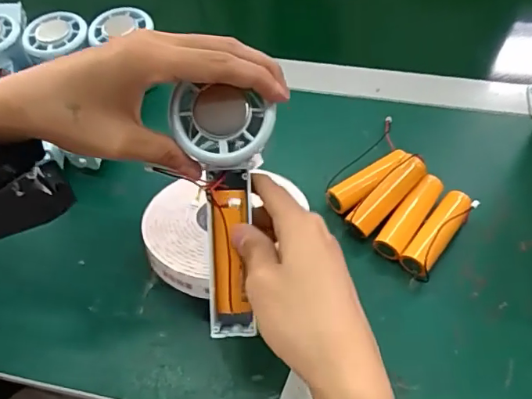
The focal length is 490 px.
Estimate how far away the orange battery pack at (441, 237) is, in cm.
35.9
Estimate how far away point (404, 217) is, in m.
0.362
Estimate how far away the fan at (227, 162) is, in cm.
28.6
